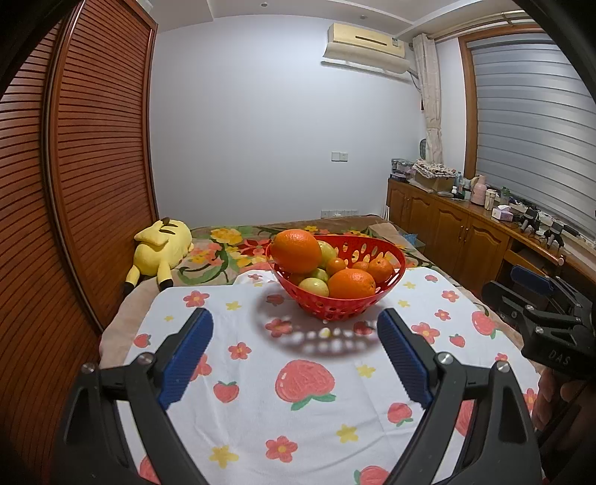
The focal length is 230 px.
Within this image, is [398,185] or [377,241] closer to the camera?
[377,241]

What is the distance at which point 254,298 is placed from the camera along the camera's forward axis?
0.441 metres

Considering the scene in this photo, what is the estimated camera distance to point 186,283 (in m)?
0.893

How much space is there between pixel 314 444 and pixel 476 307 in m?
0.441

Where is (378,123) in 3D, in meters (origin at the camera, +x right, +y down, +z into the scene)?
(0.870, -1.314, 2.045)

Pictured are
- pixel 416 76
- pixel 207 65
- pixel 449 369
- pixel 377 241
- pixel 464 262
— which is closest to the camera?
pixel 449 369

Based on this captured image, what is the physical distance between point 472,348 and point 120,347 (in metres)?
0.879

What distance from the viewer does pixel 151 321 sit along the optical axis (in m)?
0.355

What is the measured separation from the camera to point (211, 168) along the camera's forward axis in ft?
6.502

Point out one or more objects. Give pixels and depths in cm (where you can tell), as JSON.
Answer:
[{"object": "red basket", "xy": [387, 257]}, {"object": "desk", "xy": [261, 410], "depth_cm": 23.0}]

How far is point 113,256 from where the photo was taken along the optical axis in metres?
0.714

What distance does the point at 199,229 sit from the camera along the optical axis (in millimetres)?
1425

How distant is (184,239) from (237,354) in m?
0.956

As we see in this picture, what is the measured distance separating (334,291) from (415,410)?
0.767ft

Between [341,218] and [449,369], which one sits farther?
[341,218]

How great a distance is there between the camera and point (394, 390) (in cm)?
24.7

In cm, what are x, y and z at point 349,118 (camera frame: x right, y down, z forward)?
(54.4, -129.9, 199.0)

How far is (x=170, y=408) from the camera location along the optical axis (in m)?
0.210
